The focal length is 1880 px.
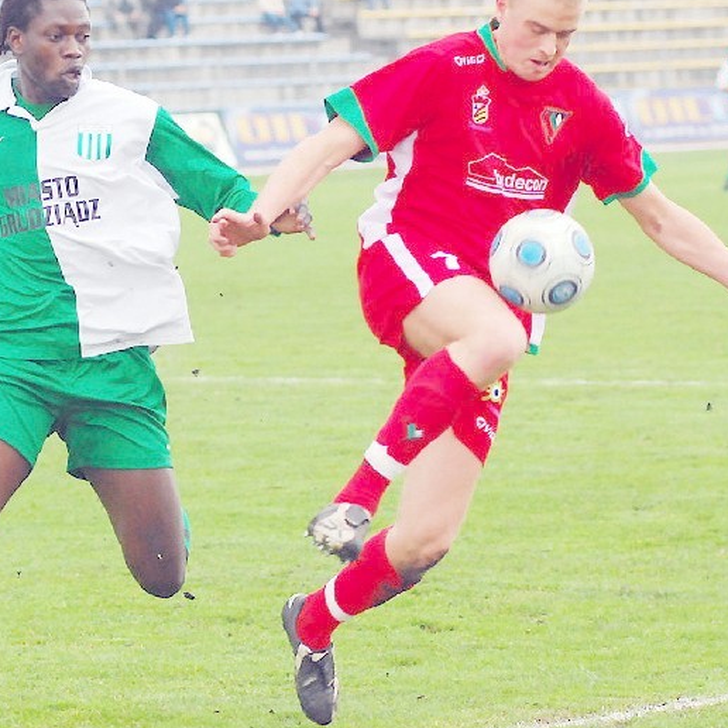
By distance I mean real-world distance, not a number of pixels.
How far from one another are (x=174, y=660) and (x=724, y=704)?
1.90 meters

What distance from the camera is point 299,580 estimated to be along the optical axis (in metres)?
7.57

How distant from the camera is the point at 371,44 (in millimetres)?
37279

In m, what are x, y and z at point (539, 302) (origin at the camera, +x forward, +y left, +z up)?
(5.24, -0.49, 0.17)

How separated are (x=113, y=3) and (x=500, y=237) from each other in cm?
2994

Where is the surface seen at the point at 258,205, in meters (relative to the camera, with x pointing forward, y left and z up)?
(5.18, 0.29, 0.44)

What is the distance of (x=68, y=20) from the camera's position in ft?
17.9

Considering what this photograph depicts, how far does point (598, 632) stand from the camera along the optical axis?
663cm

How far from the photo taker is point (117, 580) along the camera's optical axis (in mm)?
7662

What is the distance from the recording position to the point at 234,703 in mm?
5871

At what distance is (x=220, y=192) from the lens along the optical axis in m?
5.56

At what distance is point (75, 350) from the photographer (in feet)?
17.8

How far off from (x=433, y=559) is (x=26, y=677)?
163 cm

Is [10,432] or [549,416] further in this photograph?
[549,416]

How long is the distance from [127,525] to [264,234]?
1017 mm

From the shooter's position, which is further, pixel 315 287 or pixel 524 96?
pixel 315 287

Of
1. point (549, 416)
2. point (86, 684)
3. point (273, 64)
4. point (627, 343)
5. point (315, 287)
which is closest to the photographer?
point (86, 684)

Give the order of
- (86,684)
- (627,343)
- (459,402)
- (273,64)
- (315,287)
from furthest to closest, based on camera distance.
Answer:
(273,64)
(315,287)
(627,343)
(86,684)
(459,402)

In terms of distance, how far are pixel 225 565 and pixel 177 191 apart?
2.59 metres

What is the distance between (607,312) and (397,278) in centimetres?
999

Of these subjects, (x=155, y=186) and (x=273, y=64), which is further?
(x=273, y=64)

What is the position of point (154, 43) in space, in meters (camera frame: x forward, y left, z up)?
(33.78, 3.76, 5.76)

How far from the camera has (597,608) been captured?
6.98 m
